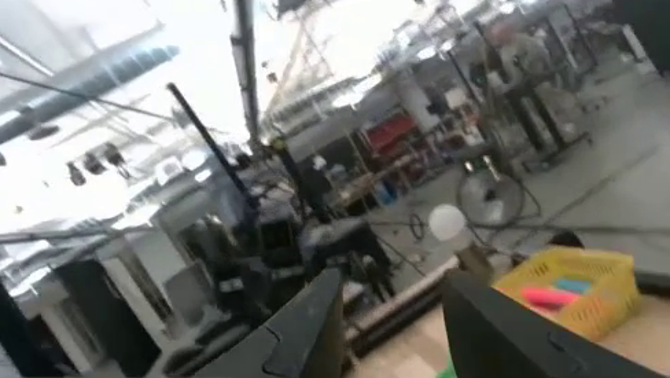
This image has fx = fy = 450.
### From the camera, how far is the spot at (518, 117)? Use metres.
4.6

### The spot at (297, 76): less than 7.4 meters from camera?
yes

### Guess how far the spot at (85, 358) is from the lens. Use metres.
4.1

